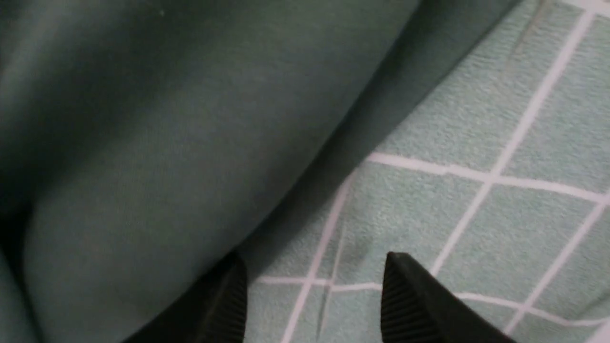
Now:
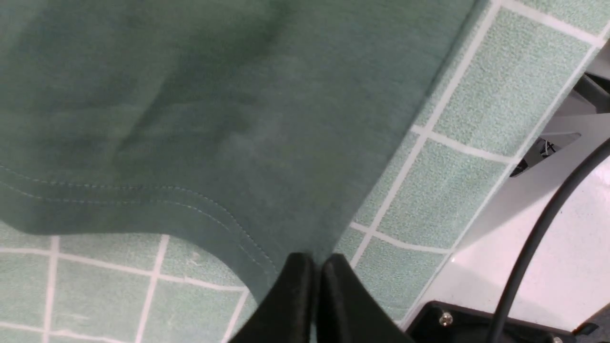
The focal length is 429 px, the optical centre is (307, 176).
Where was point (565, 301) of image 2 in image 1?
out of view
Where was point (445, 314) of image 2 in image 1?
out of view
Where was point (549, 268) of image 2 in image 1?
out of view
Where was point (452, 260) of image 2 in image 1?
out of view
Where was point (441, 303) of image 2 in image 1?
out of view
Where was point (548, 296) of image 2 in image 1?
out of view
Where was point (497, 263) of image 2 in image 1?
out of view
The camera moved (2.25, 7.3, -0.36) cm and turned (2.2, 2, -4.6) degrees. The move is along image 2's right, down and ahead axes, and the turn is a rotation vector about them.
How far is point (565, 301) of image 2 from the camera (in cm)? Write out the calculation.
In image 1: out of view, so can't triangulate
Estimated depth ~ 21.7 cm
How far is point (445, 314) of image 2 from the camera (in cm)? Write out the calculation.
In image 1: out of view, so can't triangulate
Estimated depth ~ 20.7 cm
